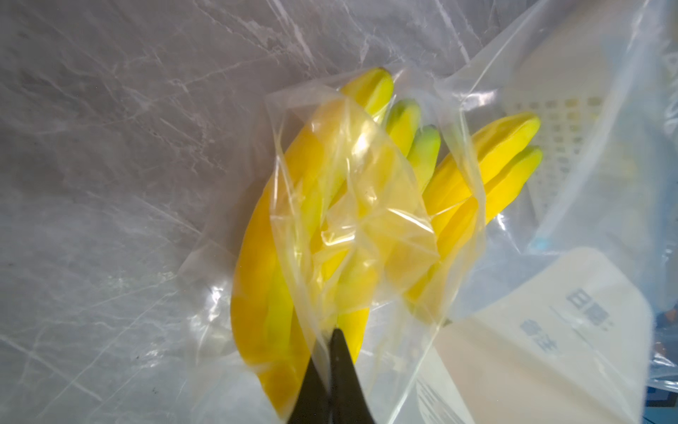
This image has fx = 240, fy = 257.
How far back from the lens is the spot at pixel (206, 202)? -> 143 mm.
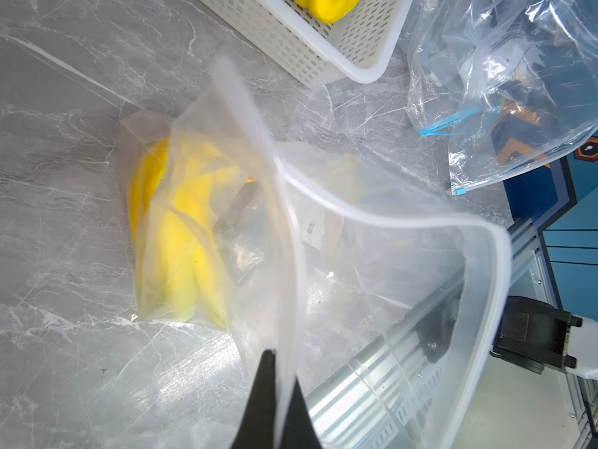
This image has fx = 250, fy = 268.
How far back from the lens is the spot at pixel (326, 328)? -> 361 mm.
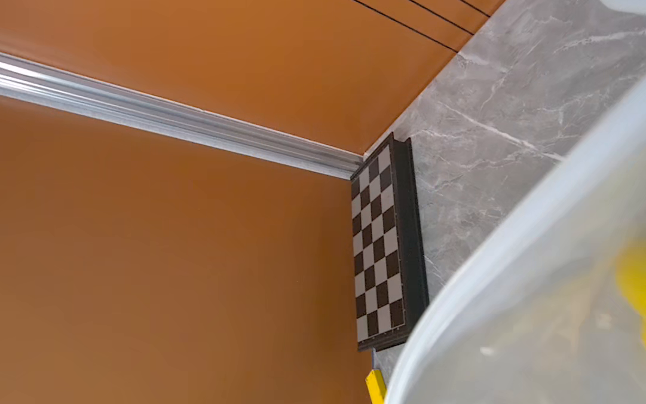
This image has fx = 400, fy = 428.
How far back from the lens is the spot at pixel (114, 400)? -> 592 mm.
